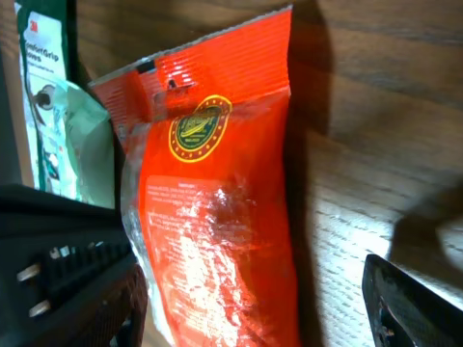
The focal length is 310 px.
Your fingertips get to the bag at pixel (195,101) if you move the hand 2.3 cm left, 4.2 cm up and 6.5 cm forward.
